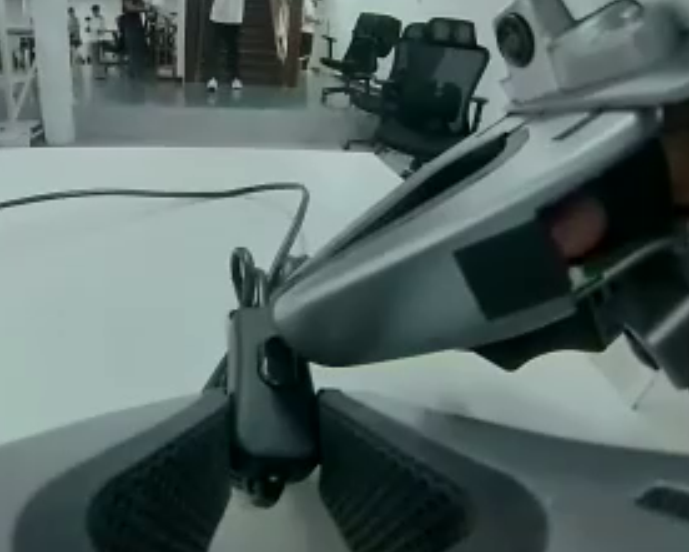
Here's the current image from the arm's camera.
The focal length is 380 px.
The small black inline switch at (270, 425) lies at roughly 0.10 m from the camera.
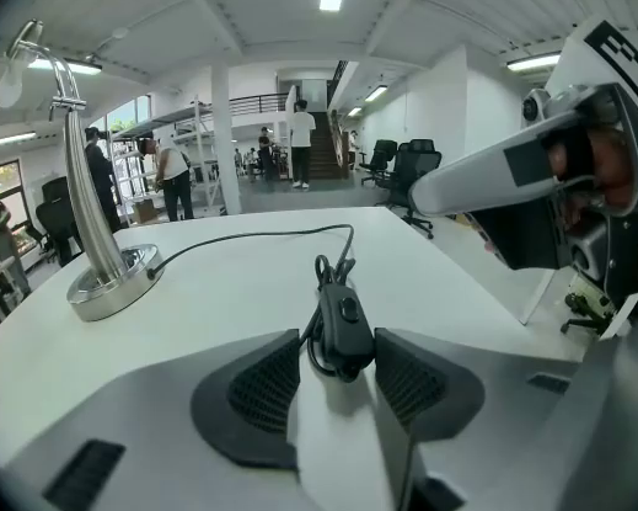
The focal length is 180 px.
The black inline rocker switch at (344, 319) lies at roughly 0.10 m from the camera.
